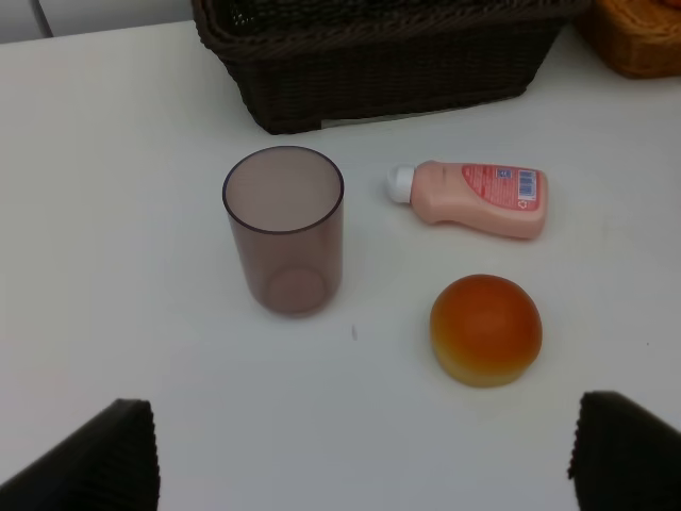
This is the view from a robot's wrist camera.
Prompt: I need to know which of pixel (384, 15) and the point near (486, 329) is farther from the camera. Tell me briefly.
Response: Pixel (384, 15) is the more distant one.

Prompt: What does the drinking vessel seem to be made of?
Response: It seems to be made of tinted translucent plastic or glass.

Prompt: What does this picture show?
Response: A robot gripper's view of a white tabletop with a translucent cup, a pink bottle, a round bun-like item and a dark woven basket.

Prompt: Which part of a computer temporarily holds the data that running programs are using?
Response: RAM

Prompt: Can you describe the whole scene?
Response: Several objects sit on a white surface: a see-through brownish cup, a pink bottle with a white cap lying on its side, and a round, glossy brown item that looks like a bread bun. A dark woven basket stands behind them, with part of a lighter brown basket at the top right corner. Two dark gripper fingers show at the bottom corners.

